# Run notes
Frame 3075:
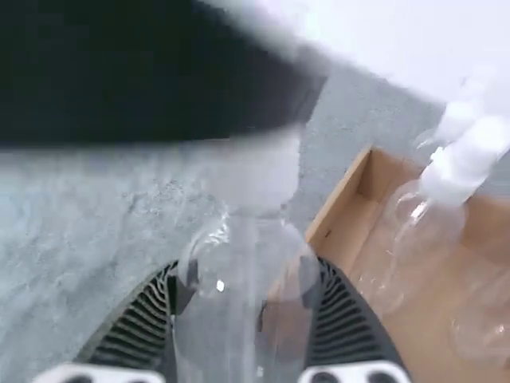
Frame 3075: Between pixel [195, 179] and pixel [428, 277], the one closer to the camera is pixel [428, 277].
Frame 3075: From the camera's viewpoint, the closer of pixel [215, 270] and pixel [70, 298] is pixel [215, 270].
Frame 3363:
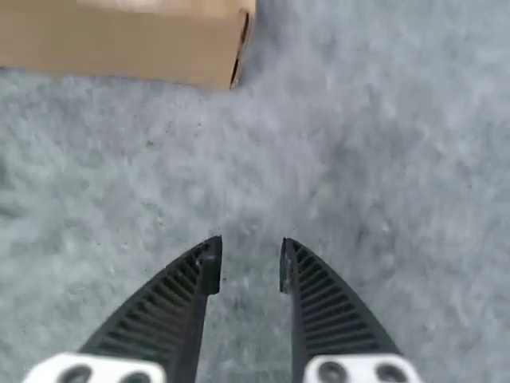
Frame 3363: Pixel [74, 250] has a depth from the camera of 0.147 m.
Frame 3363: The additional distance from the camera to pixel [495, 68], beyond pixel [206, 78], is 0.046 m.
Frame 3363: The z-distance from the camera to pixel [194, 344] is 0.095 m.
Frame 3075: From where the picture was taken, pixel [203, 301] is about 0.103 m away.
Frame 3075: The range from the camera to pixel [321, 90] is 0.423 m.
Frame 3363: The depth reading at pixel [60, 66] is 0.158 m.
